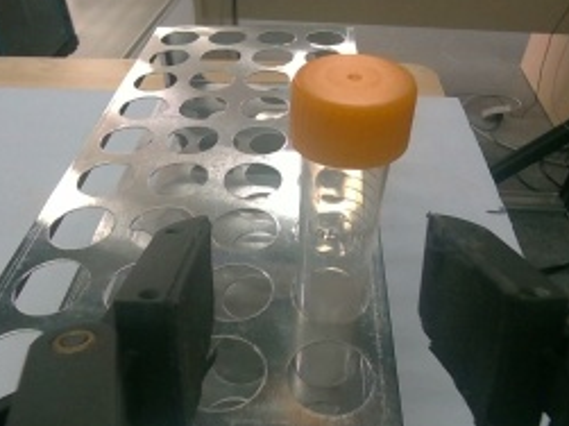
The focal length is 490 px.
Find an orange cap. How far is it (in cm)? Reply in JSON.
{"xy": [352, 89], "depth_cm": 8.3}
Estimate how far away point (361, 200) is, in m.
0.10
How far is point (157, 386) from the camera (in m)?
0.07
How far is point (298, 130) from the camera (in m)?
0.09
